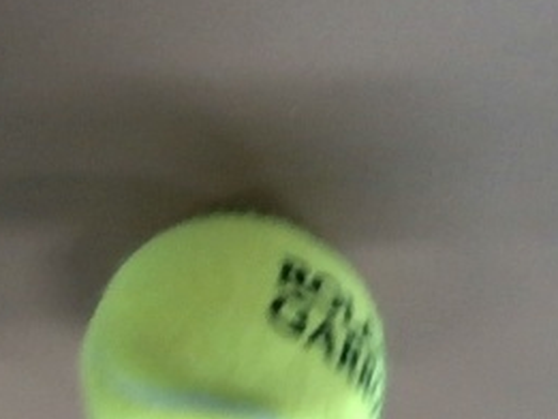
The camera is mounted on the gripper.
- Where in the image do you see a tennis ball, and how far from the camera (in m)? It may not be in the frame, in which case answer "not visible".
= (231, 370), 0.160 m
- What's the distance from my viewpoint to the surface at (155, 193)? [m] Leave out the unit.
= 0.194
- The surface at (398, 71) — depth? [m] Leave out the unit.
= 0.177
